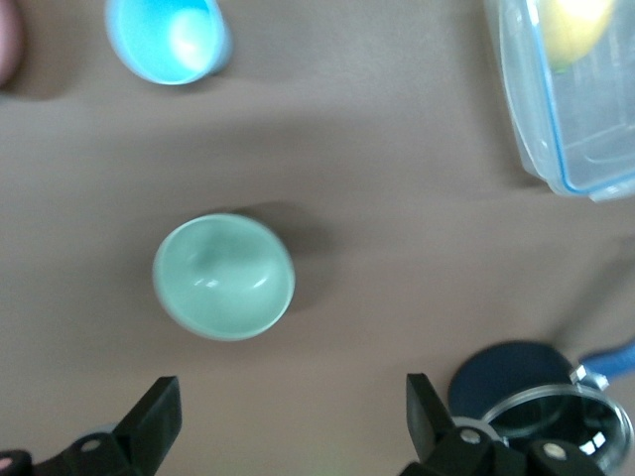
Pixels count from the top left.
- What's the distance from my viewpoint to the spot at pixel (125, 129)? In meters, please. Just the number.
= 0.377
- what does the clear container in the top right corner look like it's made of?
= clear plastic or glass
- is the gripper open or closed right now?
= it's open
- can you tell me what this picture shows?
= a robot gripper is over a plain beige-grey surface with a mint green bowl, a blue cup, a clear container with something yellow in it, and a dark pan-like item with a blue handle.
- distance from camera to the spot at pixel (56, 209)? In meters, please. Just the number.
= 0.407
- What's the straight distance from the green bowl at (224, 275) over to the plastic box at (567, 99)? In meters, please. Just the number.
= 0.376
